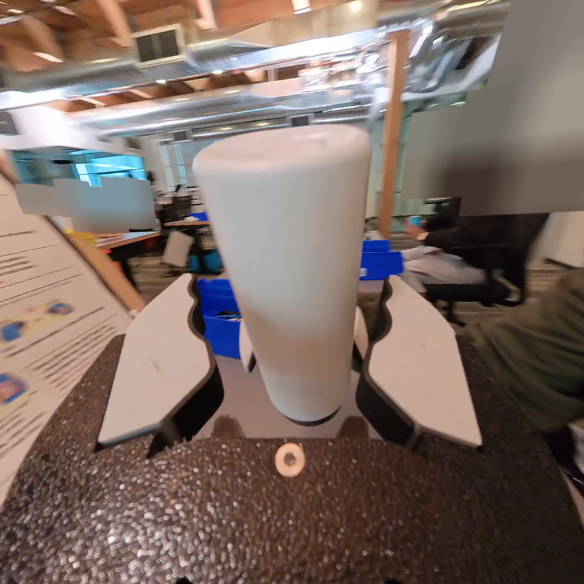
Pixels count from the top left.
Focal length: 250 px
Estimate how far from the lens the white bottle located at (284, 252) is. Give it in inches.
3.8

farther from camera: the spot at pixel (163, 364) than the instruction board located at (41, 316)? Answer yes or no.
No.

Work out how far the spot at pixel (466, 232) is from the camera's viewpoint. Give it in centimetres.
124.5

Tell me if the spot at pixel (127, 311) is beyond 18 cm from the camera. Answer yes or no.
Yes.

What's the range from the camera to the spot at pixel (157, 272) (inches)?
150.2

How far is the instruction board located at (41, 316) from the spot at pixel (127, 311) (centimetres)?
10.4

